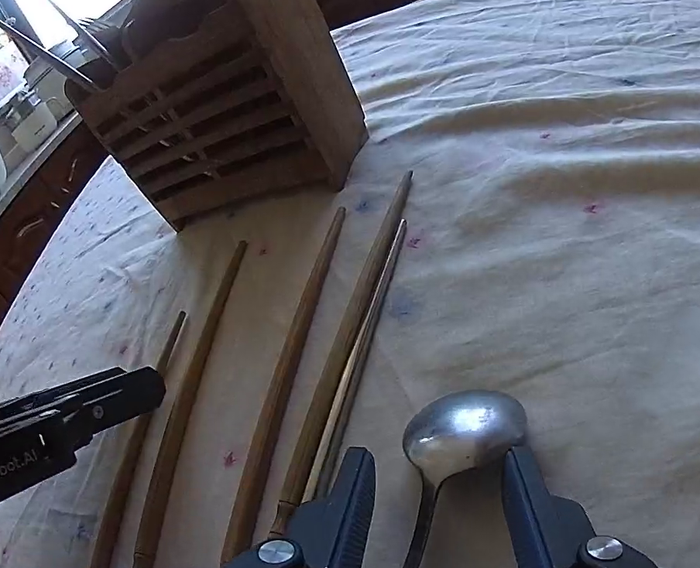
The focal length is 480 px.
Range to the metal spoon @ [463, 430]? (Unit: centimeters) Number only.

11.8

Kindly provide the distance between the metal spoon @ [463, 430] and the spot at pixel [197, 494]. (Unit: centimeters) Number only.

10.6

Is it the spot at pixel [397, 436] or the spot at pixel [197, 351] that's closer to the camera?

spot at pixel [397, 436]

